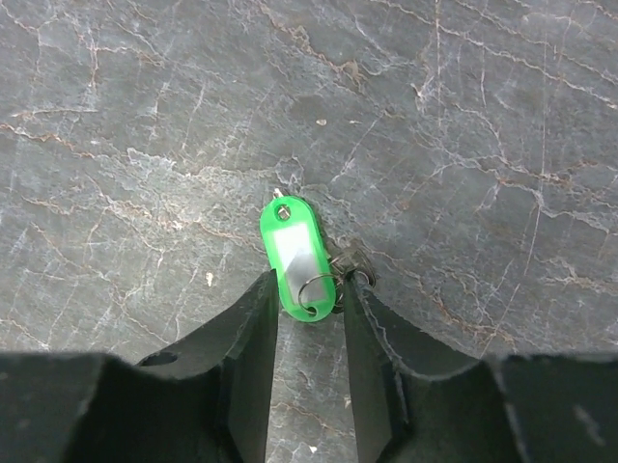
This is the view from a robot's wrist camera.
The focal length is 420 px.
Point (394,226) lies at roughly 15.8 cm from the camera.
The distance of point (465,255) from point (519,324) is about 3.3 cm.
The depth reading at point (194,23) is 16.1 cm.
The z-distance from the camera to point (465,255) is 15.6 cm.
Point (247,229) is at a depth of 16.3 cm.
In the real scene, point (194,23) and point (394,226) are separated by 10.9 cm, point to point.
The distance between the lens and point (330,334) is 16.2 cm.
